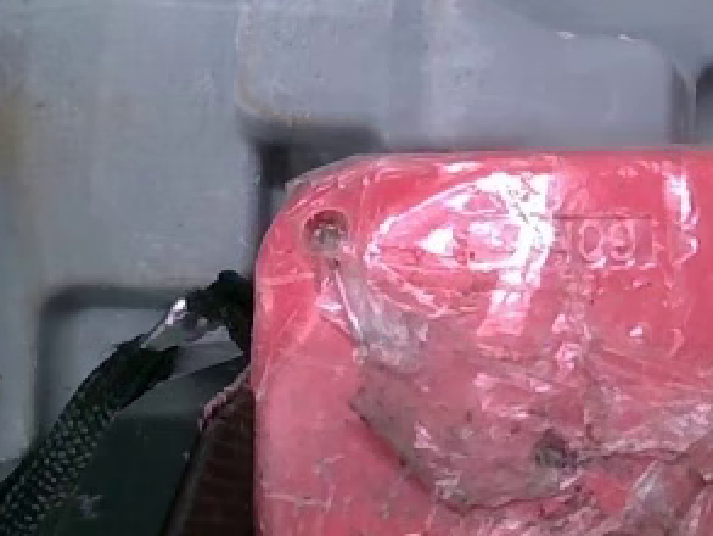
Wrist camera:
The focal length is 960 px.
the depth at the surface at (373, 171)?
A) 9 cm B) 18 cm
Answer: A
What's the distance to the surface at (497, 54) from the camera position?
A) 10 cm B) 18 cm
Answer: A
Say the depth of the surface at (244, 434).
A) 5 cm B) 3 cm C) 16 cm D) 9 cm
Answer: D
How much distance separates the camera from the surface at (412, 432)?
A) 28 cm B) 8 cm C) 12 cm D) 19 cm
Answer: B
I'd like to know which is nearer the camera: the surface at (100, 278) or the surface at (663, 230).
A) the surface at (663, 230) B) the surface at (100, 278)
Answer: A
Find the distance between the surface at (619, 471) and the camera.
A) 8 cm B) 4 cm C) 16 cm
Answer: A
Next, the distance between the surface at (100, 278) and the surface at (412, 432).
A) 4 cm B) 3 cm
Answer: A
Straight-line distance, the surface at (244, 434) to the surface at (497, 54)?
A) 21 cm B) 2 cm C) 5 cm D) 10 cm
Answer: C
